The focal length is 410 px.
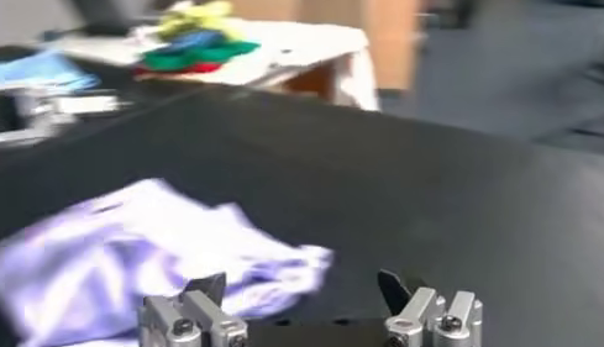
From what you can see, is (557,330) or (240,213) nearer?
(557,330)

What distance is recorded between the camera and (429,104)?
2.78 metres

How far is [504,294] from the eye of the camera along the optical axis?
13.36 inches

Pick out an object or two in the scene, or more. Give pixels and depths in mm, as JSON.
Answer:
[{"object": "shirt", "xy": [135, 266], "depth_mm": 330}]

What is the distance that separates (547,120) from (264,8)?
1.81 metres

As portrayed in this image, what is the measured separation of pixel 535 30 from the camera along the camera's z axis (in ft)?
14.00

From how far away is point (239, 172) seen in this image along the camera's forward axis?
54.7cm

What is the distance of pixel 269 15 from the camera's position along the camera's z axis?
98.45 inches

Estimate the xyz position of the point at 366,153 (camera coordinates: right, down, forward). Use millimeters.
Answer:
(88, -27, 565)

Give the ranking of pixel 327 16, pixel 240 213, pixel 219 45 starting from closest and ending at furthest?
pixel 240 213 → pixel 219 45 → pixel 327 16

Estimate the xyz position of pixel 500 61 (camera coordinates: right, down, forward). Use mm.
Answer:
(1665, -940, 3490)

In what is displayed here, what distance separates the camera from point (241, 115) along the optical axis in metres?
0.72

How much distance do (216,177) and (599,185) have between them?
450mm

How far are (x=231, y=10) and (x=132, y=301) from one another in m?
2.44

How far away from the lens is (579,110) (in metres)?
2.54

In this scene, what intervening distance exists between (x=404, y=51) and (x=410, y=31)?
123 millimetres

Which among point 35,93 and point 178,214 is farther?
point 178,214

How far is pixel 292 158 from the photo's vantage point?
56.7 centimetres
